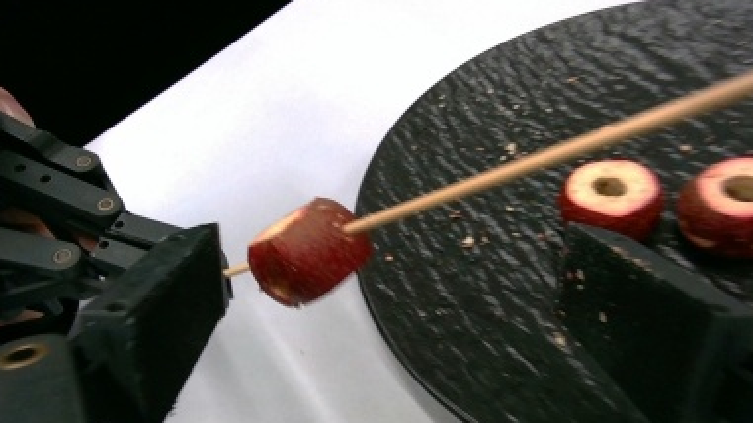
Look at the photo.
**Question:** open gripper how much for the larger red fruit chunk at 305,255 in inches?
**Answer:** That'd be about 0.9 inches.

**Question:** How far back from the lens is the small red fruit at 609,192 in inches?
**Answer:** Depth: 5.7 inches.

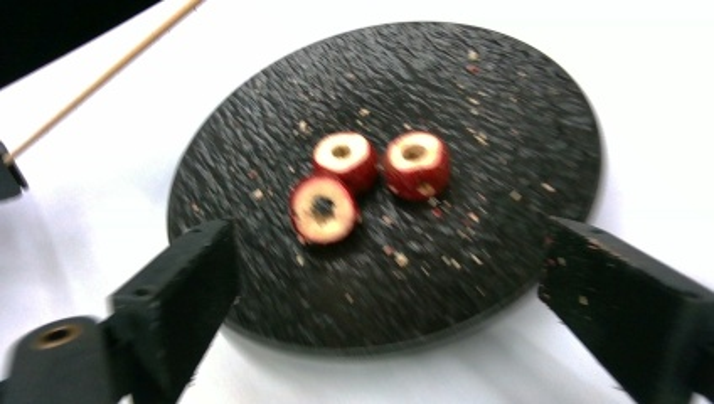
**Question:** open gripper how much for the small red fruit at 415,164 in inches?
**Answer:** That'd be about 1.1 inches.

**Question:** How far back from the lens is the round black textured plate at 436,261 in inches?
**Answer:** Depth: 5.7 inches.

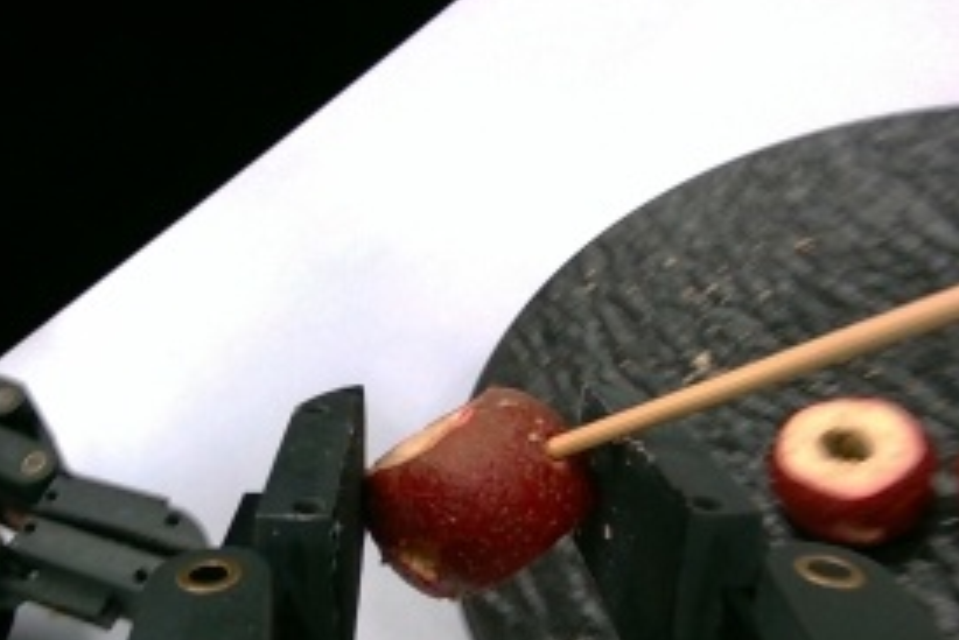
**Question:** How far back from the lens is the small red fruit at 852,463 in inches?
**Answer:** Depth: 6.1 inches.

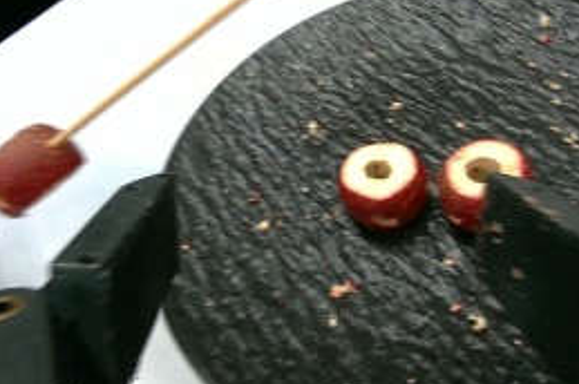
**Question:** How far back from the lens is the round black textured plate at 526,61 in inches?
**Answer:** Depth: 7.7 inches.

